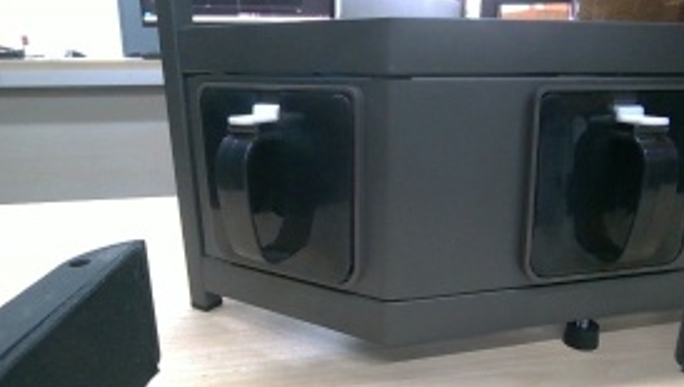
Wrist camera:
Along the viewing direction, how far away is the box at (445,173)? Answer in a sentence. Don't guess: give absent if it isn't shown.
Its depth is about 15.1 cm.
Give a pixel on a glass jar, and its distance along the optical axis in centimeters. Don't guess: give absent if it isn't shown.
absent
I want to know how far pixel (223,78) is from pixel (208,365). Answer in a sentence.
It's about 9.0 cm.
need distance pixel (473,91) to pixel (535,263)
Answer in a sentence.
The distance is about 5.7 cm.
